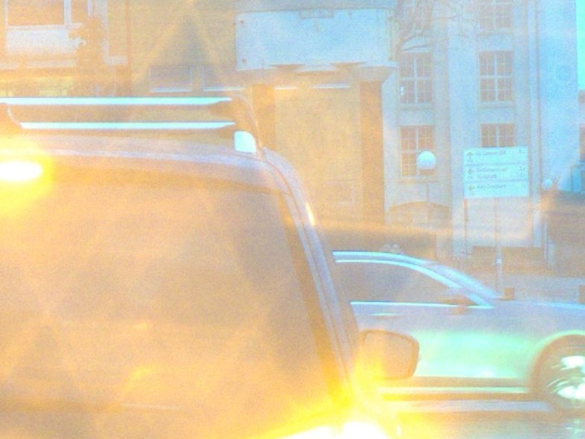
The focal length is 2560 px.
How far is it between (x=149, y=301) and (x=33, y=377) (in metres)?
0.26

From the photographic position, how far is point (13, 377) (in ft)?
15.6

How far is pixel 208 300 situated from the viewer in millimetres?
4723

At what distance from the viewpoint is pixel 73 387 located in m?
4.75

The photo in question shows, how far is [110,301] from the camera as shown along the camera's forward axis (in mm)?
4763

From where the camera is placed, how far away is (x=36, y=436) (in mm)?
4721

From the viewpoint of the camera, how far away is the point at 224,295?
16.4ft

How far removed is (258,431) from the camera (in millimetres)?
4711

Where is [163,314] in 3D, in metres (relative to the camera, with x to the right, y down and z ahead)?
(-0.24, 0.17, 4.72)

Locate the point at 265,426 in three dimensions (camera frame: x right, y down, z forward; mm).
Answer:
(-50, 387, 4807)

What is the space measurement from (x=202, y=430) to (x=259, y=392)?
128 mm

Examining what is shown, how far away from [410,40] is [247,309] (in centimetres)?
5246

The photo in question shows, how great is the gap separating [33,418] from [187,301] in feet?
1.18

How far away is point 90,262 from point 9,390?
0.28 metres

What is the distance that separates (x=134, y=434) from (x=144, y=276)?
294 millimetres

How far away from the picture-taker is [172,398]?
15.6 feet

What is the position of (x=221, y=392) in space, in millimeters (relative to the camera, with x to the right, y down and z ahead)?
(-131, 318, 4747)

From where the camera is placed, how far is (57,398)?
467 cm
